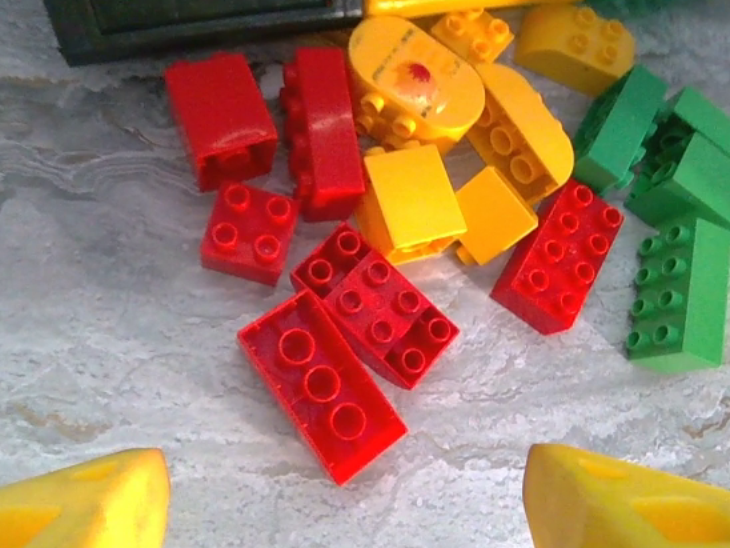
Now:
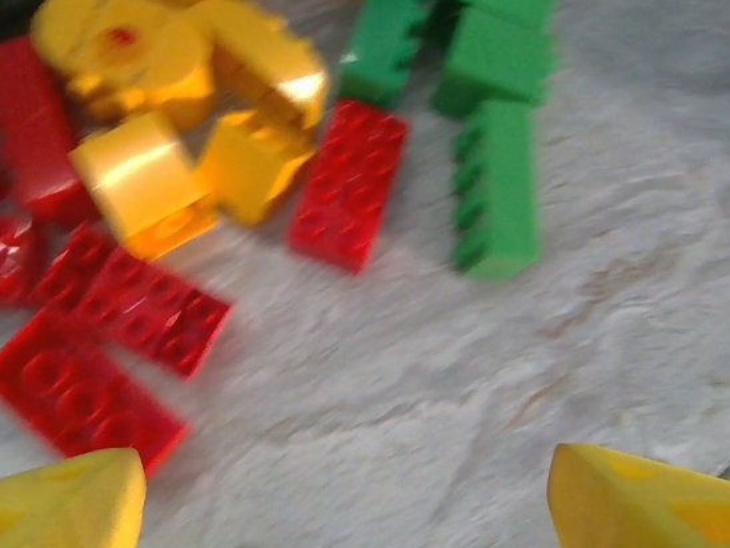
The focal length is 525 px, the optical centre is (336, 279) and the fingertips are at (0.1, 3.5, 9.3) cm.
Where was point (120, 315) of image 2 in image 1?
[367, 313]
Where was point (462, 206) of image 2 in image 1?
[646, 299]
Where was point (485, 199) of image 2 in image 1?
[685, 301]
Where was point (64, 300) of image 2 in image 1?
[321, 286]
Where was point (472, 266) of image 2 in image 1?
[649, 355]
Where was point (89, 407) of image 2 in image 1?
[327, 387]
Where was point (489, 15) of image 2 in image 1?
[713, 146]
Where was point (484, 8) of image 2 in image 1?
[709, 138]
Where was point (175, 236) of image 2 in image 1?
[407, 255]
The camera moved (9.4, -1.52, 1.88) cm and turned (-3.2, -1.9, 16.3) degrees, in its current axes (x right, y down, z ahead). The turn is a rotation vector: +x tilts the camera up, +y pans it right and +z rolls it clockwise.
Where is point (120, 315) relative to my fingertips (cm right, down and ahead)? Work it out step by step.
Match in image 1: (367, 313)
Lens distortion: small
With the camera's turn undone = (367, 313) rotated by (3.2, 1.9, -16.3) degrees = (388, 272)
Disparity in x = 388 - 120 = 268 px
Pixels from centre = 388 - 336 = 52 px
Depth = (focal length * move right - pixels from centre * move ahead) / disparity = (525 * 9.4 - 52 * 1.88) / 268 = (4935 - 97.76) / 268 = 4837.24 / 268 = 18.0 cm
Right of the camera = (x - centre x) * depth / focal length = (120 - 336) * 18.0 / 525 = -7.4 cm
Down from the camera = (y - centre y) * depth / focal length = (315 - 279) * 18.0 / 525 = 1.2 cm
From the fingertips = (right, down, depth) - fingertips = (-7.4, 1.2, 18.0) - (0.1, 3.5, 9.3) = (-7.5, -2.3, 8.7) cm
Between the fingers? no
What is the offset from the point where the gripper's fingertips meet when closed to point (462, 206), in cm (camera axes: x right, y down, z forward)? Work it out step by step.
Match in image 1: (646, 299)
Lens distortion: small
With the camera's turn undone = (646, 299) rotated by (3.2, 1.9, -16.3) degrees = (660, 178)
Disparity in x = 660 - 462 = 198 px
Pixels from centre = 660 - 336 = 324 px
Depth = (focal length * move right - pixels from centre * move ahead) / disparity = (525 * 9.4 - 324 * 1.88) / 198 = (4935 - 609.12) / 198 = 4325.88 / 198 = 21.8 cm
Right of the camera = (x - centre x) * depth / focal length = (462 - 336) * 21.8 / 525 = 5.2 cm
Down from the camera = (y - centre y) * depth / focal length = (206 - 279) * 21.8 / 525 = -3.0 cm
From the fingertips = (right, down, depth) - fingertips = (5.2, -3.0, 21.8) - (0.1, 3.5, 9.3) = (5.1, -6.5, 12.5) cm
Between the fingers? no
